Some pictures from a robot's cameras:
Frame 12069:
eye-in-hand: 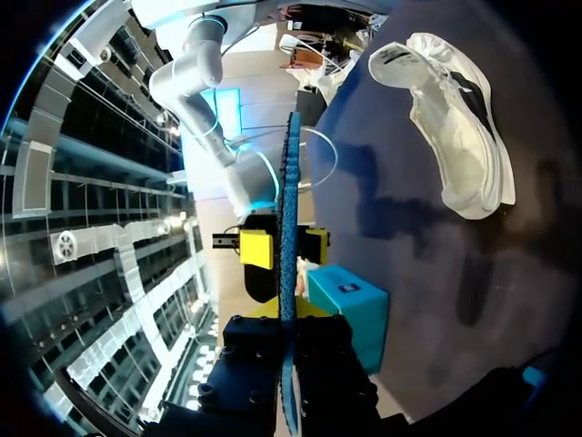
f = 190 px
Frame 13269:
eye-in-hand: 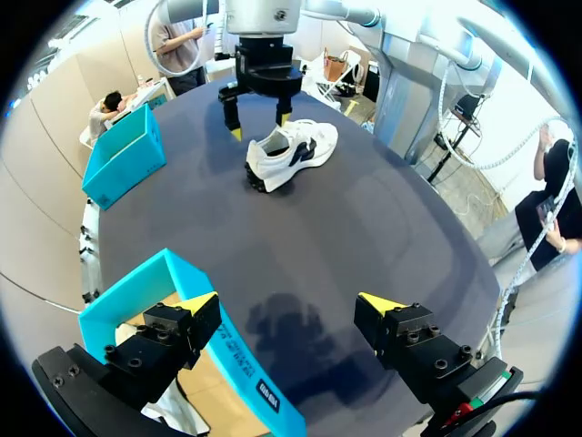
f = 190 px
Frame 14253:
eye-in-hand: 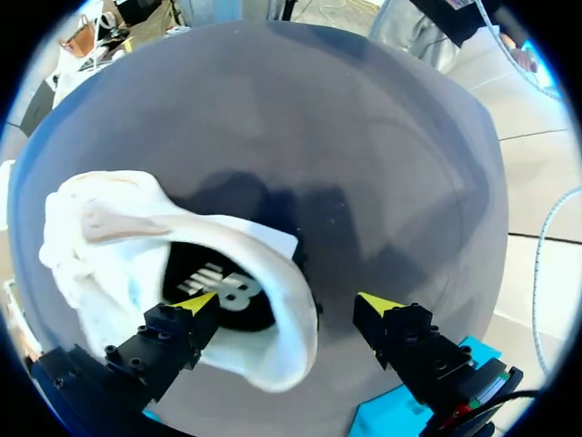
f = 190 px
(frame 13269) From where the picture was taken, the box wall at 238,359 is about 22.5 centimeters away.
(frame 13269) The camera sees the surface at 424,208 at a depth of 43.2 centimeters.
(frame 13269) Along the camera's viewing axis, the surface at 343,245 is 39.0 centimeters out.
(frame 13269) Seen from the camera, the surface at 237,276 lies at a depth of 36.1 centimeters.
